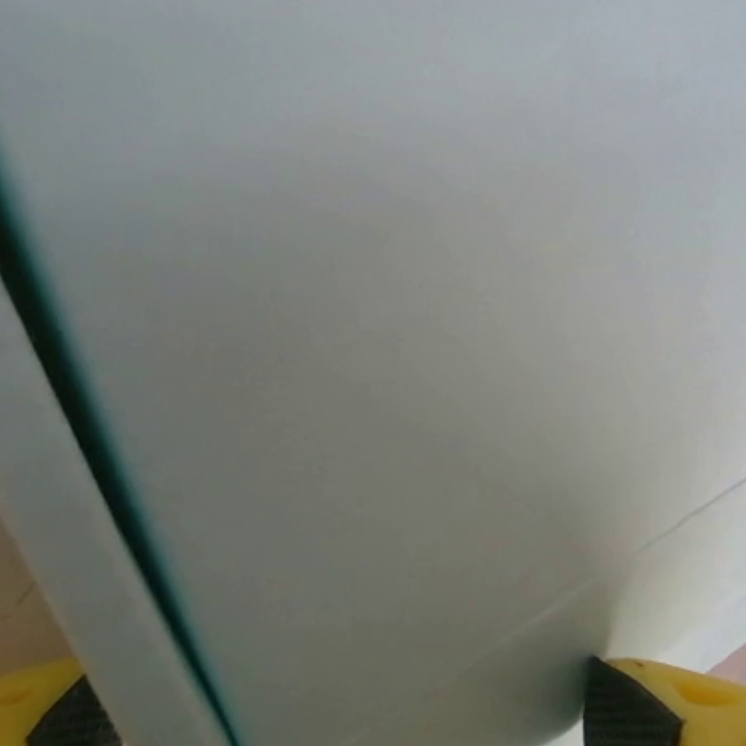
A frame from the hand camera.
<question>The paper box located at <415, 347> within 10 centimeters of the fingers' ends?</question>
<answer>yes</answer>
